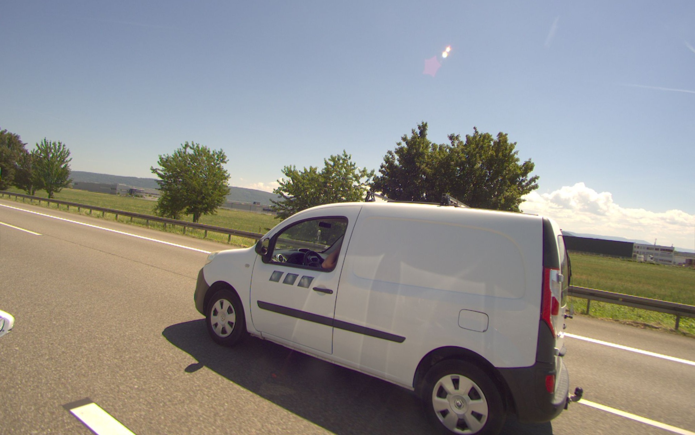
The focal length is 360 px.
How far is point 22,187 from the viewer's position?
49.9 meters

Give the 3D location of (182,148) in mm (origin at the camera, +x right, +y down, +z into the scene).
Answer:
(-14222, -6519, 30582)

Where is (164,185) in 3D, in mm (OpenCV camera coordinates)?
(-14568, -3173, 28183)

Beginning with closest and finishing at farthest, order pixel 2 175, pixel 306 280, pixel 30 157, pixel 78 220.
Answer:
pixel 306 280 < pixel 78 220 < pixel 30 157 < pixel 2 175

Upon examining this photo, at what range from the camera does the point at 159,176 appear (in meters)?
28.6

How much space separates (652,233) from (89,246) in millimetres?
13135

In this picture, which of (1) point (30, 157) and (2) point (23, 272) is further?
(1) point (30, 157)

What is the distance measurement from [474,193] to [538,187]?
3.15 meters

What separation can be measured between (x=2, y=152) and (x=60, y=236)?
5889 cm

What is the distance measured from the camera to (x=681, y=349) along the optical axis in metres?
7.33

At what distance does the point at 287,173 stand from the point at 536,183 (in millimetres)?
14041

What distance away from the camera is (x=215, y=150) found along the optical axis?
29790 millimetres

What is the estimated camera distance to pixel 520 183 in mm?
16807

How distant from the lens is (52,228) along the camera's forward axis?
1463 cm

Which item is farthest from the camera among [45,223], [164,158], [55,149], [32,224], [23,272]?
[55,149]

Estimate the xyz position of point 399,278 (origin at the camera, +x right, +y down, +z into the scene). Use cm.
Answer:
(45, 44, 318)

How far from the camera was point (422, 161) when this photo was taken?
62.3 ft

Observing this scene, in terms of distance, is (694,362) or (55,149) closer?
(694,362)

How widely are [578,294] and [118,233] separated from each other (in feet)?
59.7

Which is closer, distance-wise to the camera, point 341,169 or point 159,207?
point 341,169

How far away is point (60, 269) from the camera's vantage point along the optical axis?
7.07 meters

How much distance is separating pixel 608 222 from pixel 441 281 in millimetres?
1216

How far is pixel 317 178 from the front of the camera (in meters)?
20.8
